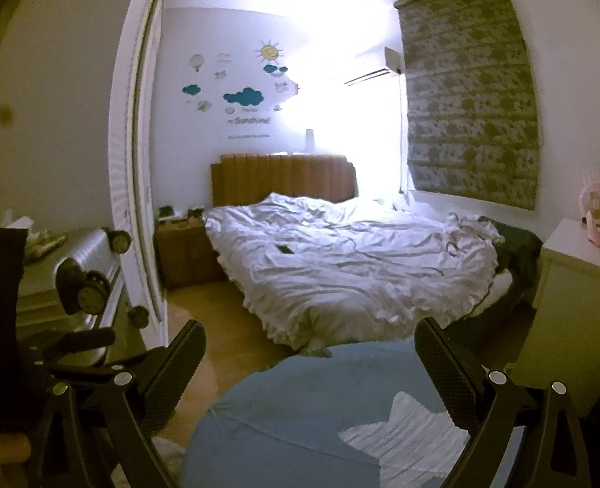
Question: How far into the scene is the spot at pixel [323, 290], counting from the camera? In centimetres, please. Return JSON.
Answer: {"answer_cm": 83}

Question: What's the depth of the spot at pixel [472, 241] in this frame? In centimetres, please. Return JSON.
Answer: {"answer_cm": 125}

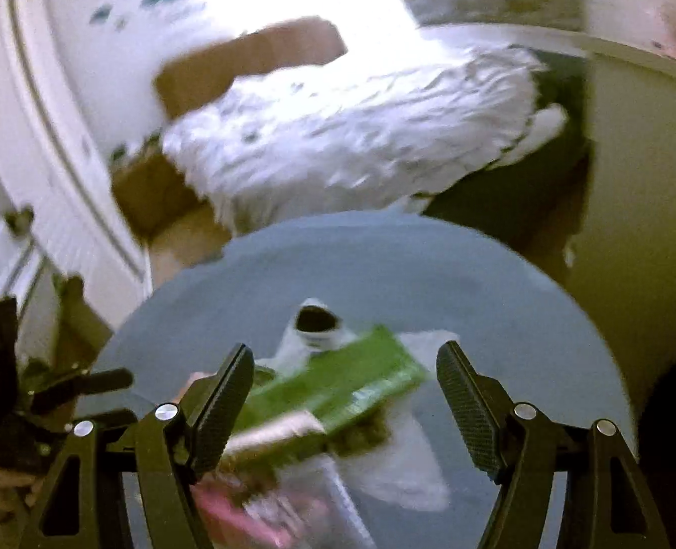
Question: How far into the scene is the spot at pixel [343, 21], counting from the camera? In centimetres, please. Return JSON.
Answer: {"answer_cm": 204}

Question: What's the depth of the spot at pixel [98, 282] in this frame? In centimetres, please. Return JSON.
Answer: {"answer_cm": 92}

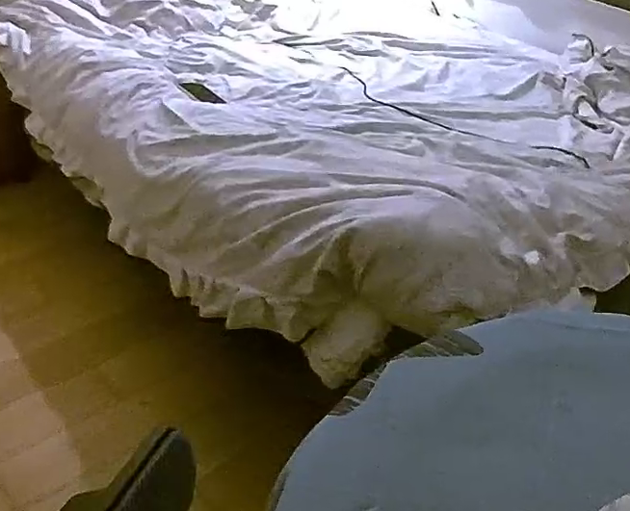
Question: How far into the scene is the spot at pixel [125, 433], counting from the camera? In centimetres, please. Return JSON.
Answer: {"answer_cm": 106}

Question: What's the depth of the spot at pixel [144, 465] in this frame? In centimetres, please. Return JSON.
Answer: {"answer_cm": 10}

